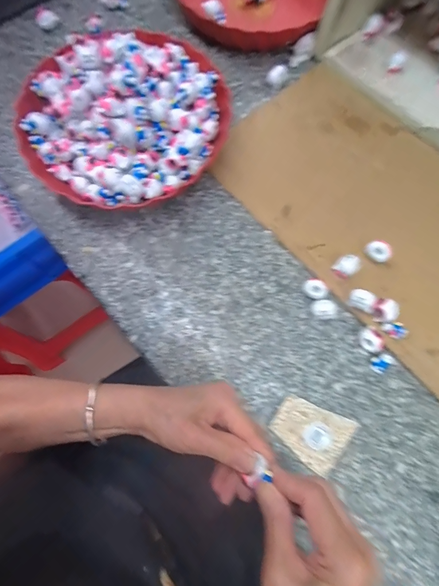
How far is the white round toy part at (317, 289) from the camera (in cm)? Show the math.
Edges: (302, 289), (328, 289)
Real size ~ 2.9 cm
Apparent size = 328 - 302 = 26 px
Focal length ~ 330 px
Distance = focal length * real size / apparent size = 330 * 2.9 / 26 = 36.8 cm
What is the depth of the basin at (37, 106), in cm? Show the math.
Edges: (14, 119), (231, 119)
Real size ~ 25.0 cm
Apparent size = 231 - 14 = 217 px
Distance = focal length * real size / apparent size = 330 * 25.0 / 217 = 38.0 cm
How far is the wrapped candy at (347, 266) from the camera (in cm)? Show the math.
Edges: (331, 266), (360, 266)
Real size ~ 3.3 cm
Apparent size = 360 - 331 = 29 px
Distance = focal length * real size / apparent size = 330 * 3.3 / 29 = 37.6 cm
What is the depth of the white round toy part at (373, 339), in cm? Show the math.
Edges: (371, 327), (371, 354)
Real size ~ 2.8 cm
Apparent size = 354 - 327 = 27 px
Distance = focal length * real size / apparent size = 330 * 2.8 / 27 = 34.2 cm
